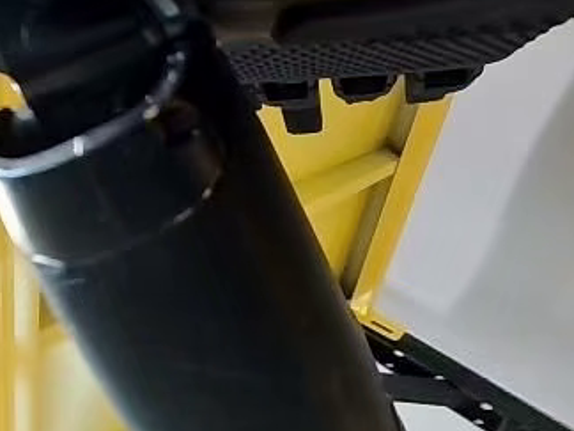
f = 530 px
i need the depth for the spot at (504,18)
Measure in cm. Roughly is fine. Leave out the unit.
6

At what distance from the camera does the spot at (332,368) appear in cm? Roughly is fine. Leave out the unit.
7

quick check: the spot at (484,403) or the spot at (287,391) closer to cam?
spot at (287,391)

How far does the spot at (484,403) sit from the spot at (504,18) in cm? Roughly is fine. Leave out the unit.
65

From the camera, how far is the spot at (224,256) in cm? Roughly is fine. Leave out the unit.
6

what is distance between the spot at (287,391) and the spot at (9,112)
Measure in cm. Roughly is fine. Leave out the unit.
5

